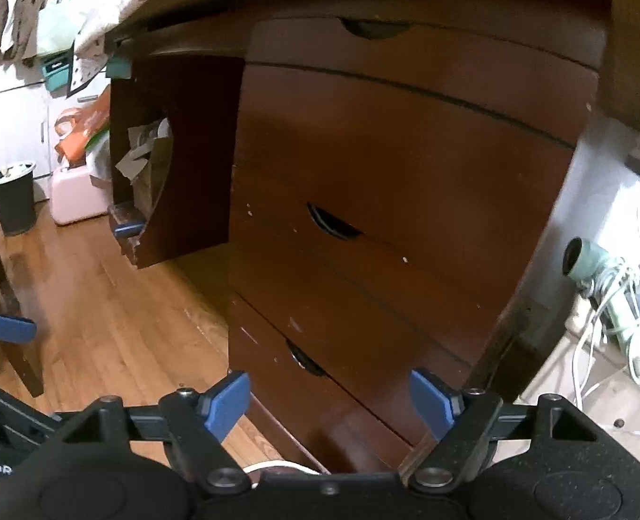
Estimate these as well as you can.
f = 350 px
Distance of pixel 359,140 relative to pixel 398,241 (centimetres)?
Roughly 9.2 cm in a straight line.
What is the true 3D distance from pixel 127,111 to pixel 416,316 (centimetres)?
Looks like 111.9 cm.
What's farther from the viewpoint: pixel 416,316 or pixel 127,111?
I'd go with pixel 127,111.
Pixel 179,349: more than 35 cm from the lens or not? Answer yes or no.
yes
